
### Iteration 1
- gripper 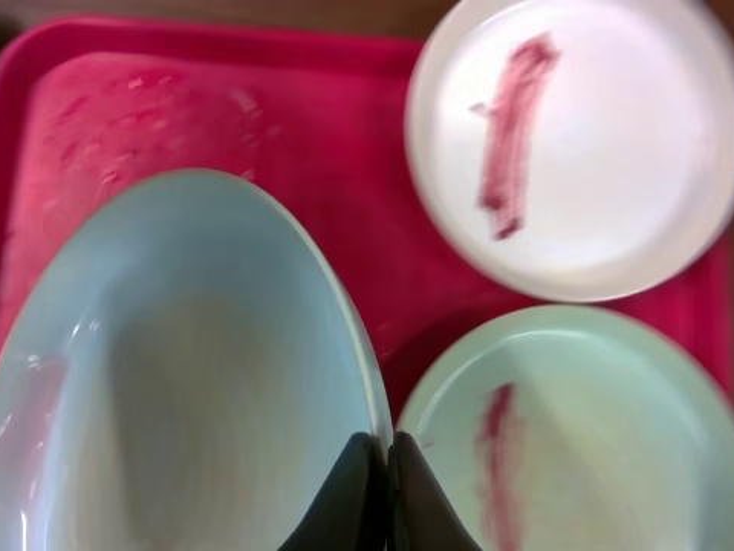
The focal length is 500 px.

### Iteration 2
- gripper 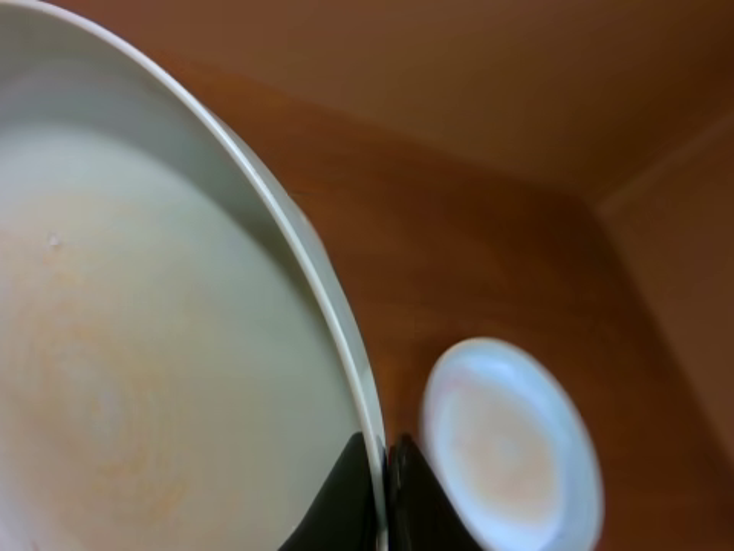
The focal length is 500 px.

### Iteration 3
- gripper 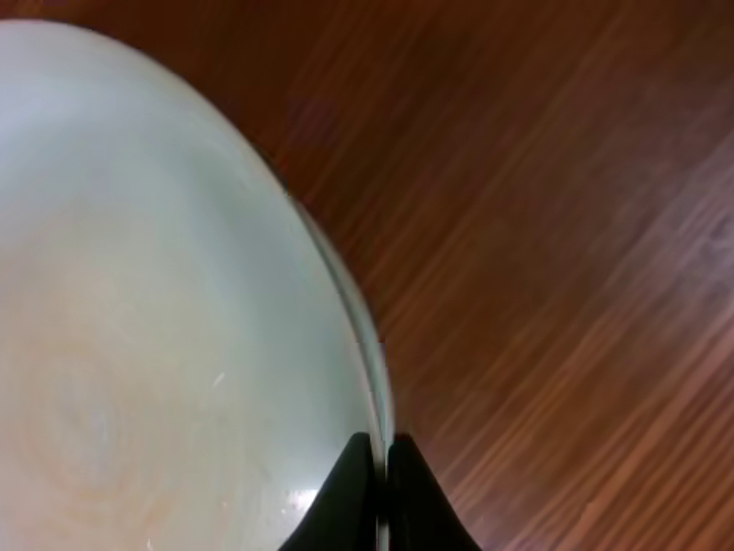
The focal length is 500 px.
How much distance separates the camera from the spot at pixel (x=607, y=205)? 13.9 cm
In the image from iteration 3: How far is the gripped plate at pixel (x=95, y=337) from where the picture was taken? 14.4 cm
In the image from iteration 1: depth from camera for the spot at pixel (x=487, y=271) 26.3 cm
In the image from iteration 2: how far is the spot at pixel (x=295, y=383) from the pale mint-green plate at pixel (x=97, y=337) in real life 6.2 cm
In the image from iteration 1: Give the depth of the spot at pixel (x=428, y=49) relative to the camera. 26.6 cm
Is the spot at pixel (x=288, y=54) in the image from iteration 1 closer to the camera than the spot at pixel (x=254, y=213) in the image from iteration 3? No
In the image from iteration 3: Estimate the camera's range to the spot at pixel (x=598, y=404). 14.4 cm
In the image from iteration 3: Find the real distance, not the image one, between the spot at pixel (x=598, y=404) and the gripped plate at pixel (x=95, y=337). 14.8 cm
